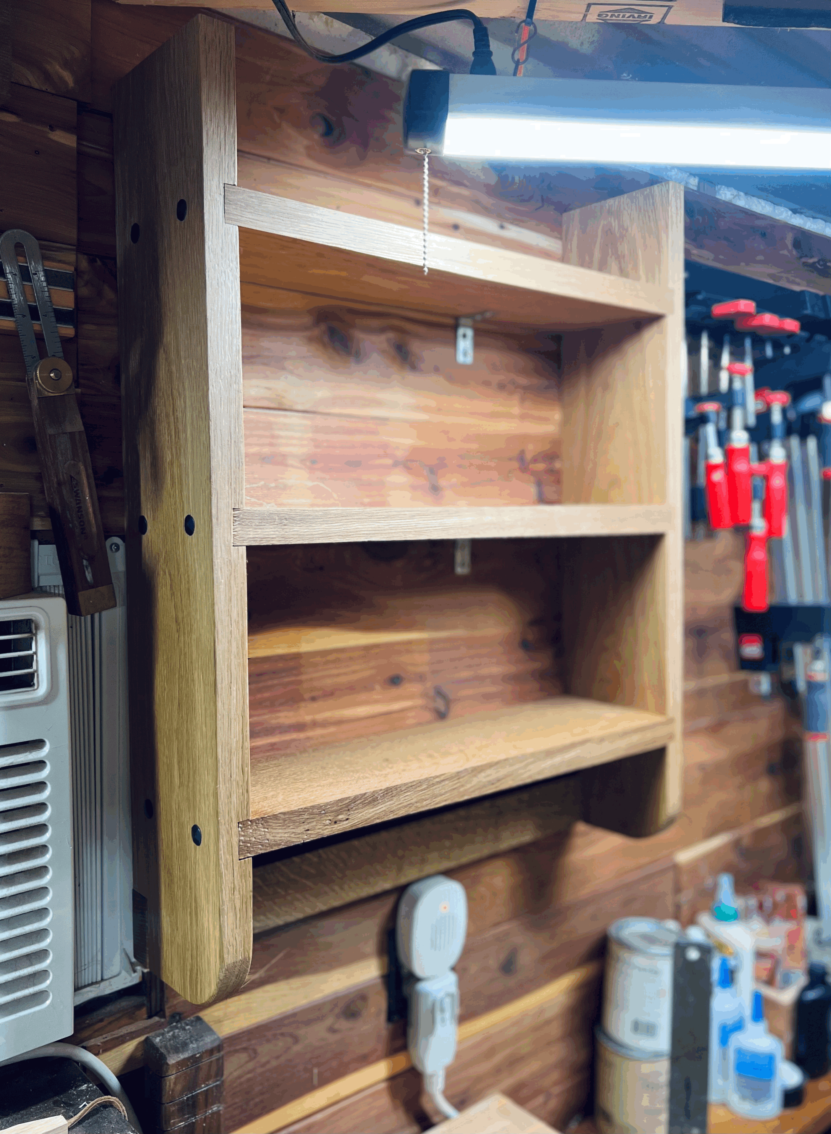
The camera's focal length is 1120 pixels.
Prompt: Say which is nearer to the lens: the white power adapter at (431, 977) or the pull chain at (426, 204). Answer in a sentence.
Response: Between the white power adapter at (431, 977) and the pull chain at (426, 204), the lens is nearest to the pull chain.

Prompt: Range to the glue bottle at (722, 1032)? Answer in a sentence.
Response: The estimated depth of the glue bottle at (722, 1032) from the camera is 1033 millimetres.

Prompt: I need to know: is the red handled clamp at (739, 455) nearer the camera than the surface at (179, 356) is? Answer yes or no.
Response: No

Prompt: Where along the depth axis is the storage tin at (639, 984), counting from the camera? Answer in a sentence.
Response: Seen from the camera, the storage tin at (639, 984) lies at a depth of 953 millimetres.

